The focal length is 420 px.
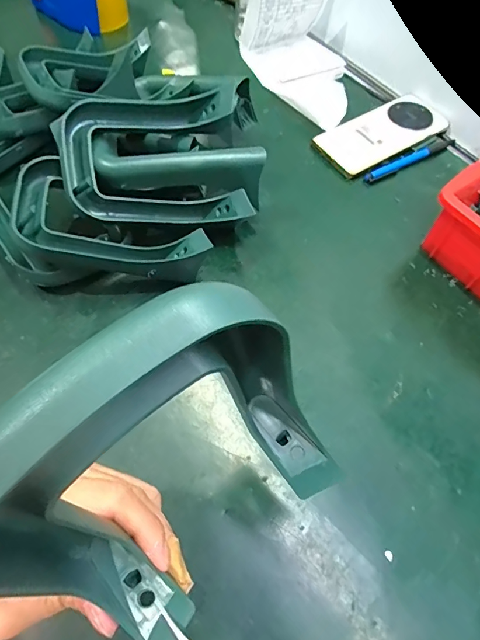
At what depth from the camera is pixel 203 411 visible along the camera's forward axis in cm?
33.4

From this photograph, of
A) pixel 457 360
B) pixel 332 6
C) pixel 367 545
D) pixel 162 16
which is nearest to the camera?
pixel 367 545

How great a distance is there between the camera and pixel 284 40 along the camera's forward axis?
59.9 cm

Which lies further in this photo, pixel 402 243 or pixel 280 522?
pixel 402 243

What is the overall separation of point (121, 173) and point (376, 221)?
267mm

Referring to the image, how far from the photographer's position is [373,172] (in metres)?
0.483

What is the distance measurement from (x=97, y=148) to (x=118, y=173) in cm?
3.1

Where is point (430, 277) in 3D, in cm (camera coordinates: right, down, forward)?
(19.1, -4.3, 41.7)

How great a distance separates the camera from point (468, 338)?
382 mm

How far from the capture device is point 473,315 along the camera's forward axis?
1.300 feet

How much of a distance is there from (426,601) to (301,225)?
0.340 meters

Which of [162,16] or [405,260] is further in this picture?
[162,16]

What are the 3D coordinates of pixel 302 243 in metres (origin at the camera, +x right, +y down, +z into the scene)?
(0.065, -0.080, 0.435)

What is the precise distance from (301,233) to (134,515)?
32.9 cm

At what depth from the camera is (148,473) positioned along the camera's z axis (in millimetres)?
305

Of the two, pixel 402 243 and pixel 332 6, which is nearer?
pixel 402 243

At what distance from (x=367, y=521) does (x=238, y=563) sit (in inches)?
3.79

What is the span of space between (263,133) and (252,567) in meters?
0.445

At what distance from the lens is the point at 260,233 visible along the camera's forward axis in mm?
442

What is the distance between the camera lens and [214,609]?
0.882 feet

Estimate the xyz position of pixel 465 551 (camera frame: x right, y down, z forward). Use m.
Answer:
(0.160, 0.164, 0.295)

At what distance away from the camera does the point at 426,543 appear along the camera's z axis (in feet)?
0.970

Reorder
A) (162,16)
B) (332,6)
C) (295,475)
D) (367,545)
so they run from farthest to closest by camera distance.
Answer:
(162,16) → (332,6) → (367,545) → (295,475)
